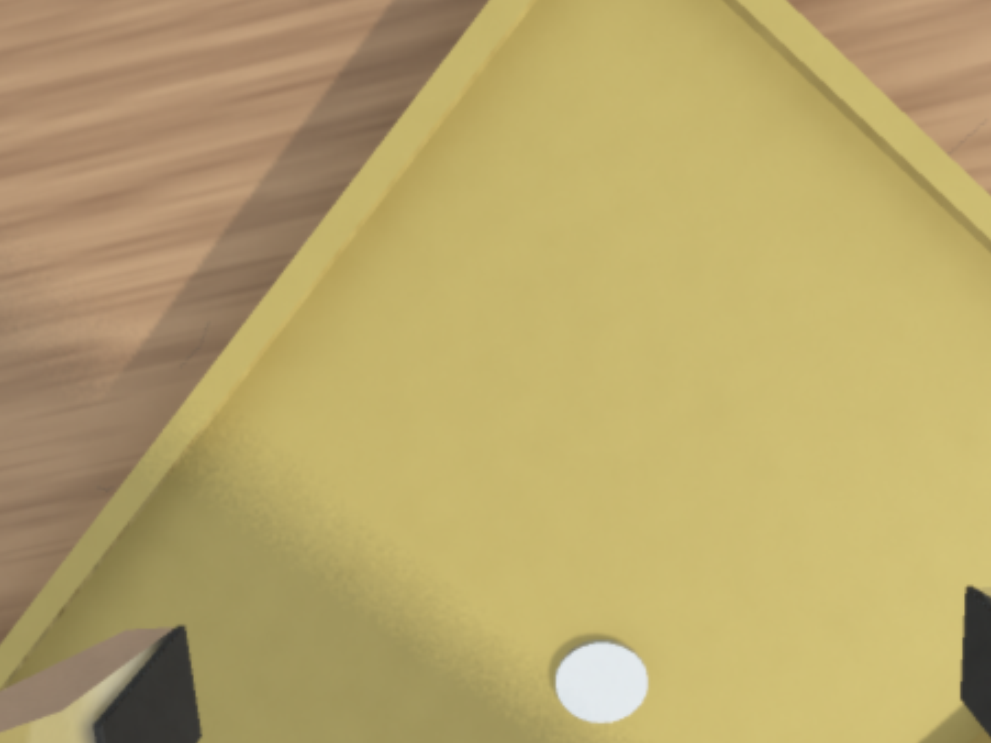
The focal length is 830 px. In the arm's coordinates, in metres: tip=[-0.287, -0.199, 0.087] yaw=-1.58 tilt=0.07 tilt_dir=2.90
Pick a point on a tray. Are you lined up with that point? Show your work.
Tray: pixel (638, 451)
Spot straight below the gripper: (572, 413)
Error right in the image ≈ 0.015 m
Error up in the image ≈ -0.011 m
Image right, in the arm's axes = (cos(yaw), sin(yaw)) = (cos(-1.58), sin(-1.58)) = (-0.009, -1.000)
Image up, in the arm's axes = (-sin(yaw), cos(yaw)) = (1.000, -0.009)
Move = error right × image right + error up × image up = 0.015 × (-0.009, -1.000) + (-0.011) × (1.000, -0.009) = (-0.011, -0.015) m
Target = tip + move = (-0.287, -0.199) + (-0.011, -0.015) = (-0.298, -0.214) m
Length of the move = √((-0.011)² + (-0.015)²) = 0.019 m
Lined up (within 0.02 m)? 0.019 < 0.02, so yes
